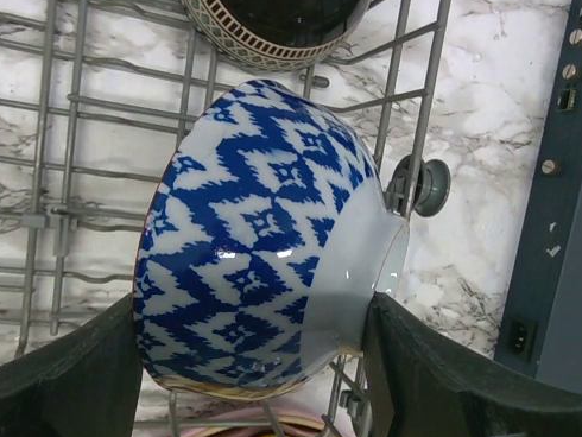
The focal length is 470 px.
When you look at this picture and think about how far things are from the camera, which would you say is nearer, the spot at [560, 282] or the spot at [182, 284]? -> The spot at [182, 284].
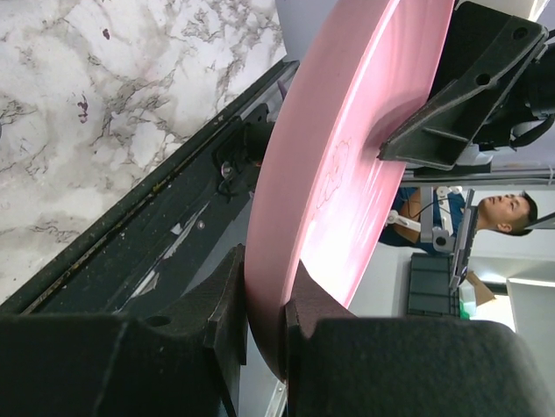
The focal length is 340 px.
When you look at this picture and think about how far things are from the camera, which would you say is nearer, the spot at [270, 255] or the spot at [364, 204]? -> The spot at [270, 255].
